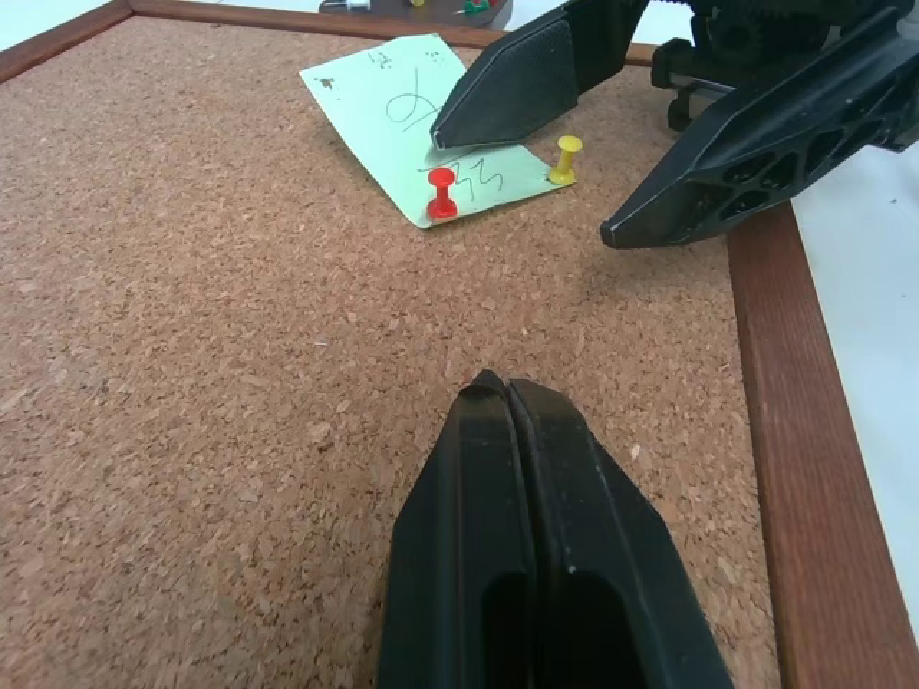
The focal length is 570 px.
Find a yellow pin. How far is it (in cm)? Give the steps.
Location: (563, 175)
Edges: (560, 185), (570, 135)
Span in pixels = √((570 - 560)² + (185 - 135)²) = 51 px
Real span ≈ 1.4 cm
Depth = focal length · real span / span in pixels = 570 · 1.4 / 51 = 15.6 cm
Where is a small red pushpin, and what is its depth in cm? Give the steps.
Location: (441, 208)
Edges: (442, 168), (442, 218)
Span in pixels = 218 - 168 = 50 px
Real span ≈ 1.3 cm
Depth = focal length · real span / span in pixels = 570 · 1.3 / 50 = 14.8 cm
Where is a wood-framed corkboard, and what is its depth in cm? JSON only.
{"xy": [237, 358], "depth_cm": 11.8}
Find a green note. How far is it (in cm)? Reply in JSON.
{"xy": [381, 94], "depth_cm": 17.5}
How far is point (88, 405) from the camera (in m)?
0.11
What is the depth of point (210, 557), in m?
0.09
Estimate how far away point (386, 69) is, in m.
0.18
